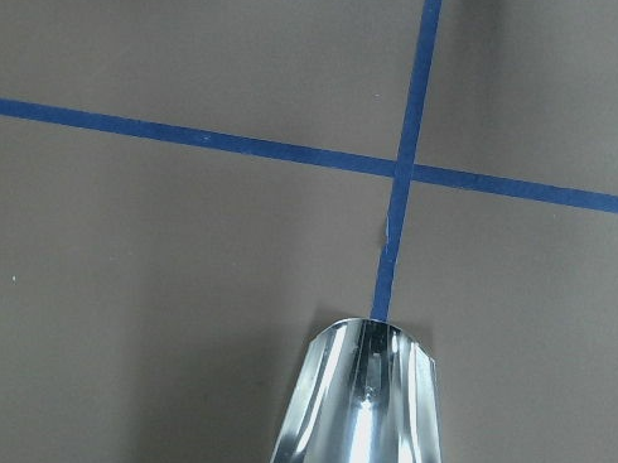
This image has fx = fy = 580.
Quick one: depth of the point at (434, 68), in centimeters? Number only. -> 33.8
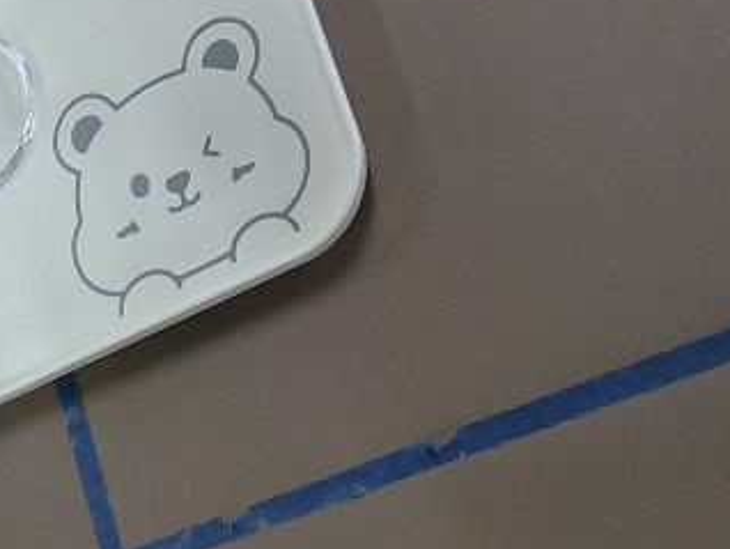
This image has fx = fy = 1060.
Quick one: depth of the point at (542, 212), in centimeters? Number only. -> 34.9
